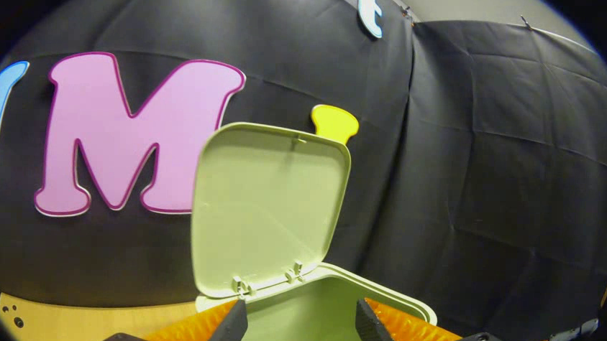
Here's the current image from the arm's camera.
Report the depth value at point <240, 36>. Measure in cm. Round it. 38
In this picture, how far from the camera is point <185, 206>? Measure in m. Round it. 0.37
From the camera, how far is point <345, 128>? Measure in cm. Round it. 60
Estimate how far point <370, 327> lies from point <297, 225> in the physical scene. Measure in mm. 171
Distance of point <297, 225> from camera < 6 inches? no
